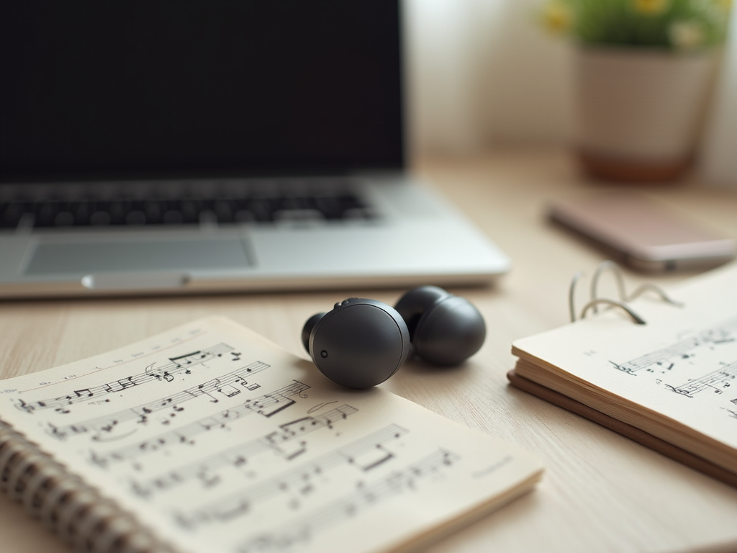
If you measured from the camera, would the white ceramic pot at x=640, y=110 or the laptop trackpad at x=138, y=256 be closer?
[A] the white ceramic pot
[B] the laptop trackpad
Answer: B
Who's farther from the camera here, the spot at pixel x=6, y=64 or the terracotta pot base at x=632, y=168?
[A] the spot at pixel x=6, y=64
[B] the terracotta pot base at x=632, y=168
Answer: B
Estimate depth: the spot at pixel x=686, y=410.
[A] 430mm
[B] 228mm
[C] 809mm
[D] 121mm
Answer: A
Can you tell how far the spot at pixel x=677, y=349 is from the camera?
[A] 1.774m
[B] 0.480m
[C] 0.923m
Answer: B
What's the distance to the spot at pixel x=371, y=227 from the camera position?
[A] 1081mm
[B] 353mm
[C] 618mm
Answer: C
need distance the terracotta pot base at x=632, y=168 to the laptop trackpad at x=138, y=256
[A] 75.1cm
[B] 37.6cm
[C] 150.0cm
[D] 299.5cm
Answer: B
